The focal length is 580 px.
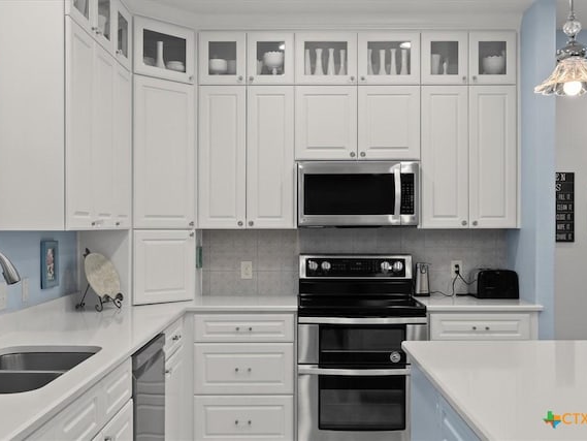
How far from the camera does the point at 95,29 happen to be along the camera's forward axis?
106 inches

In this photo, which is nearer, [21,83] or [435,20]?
[21,83]

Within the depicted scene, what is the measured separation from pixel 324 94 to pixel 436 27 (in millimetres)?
833

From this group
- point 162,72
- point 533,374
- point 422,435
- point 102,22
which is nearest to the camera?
point 533,374

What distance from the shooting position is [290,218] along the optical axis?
144 inches

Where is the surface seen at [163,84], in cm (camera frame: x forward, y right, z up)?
(344, -77, 81)

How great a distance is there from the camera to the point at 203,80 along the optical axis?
3654mm

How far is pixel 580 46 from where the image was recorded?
194 cm

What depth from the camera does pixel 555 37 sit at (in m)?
3.57

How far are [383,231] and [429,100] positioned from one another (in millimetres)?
932

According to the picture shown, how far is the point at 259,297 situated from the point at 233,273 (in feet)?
1.00

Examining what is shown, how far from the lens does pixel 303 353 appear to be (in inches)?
133

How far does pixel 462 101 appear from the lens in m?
3.66

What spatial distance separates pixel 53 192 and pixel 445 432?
175 centimetres

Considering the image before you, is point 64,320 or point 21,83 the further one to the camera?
point 64,320

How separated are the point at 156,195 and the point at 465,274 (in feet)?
7.03

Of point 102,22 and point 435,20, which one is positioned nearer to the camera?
point 102,22

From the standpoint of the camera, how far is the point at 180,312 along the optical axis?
10.5 ft

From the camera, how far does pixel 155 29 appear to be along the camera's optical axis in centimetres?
345

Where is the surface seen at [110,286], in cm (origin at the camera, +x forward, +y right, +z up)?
(323, -102, -37)

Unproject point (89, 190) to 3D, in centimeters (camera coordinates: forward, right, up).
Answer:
(264, -93, 14)

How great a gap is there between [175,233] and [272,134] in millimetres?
869

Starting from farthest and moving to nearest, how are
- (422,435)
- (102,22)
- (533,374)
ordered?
(102,22) > (422,435) > (533,374)
